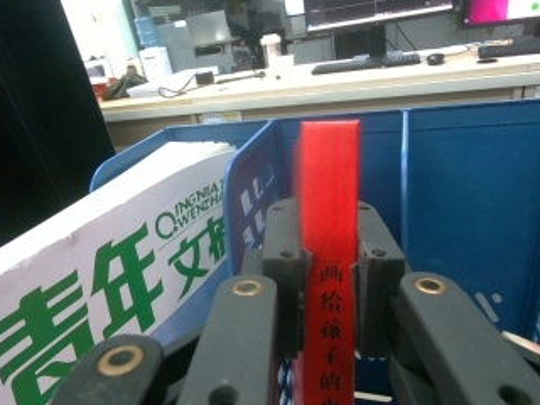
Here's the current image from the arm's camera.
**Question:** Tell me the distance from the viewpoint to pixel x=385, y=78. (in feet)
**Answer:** 4.2 ft.

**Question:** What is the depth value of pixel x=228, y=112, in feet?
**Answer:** 4.9 ft.

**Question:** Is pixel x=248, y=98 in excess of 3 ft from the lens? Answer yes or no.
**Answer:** Yes.

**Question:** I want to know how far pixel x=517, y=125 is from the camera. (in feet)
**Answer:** 0.7 ft.

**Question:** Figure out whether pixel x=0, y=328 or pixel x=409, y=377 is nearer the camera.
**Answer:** Pixel x=409, y=377.

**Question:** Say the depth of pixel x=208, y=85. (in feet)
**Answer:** 5.7 ft.

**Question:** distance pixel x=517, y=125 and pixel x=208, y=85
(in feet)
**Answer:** 5.5 ft.

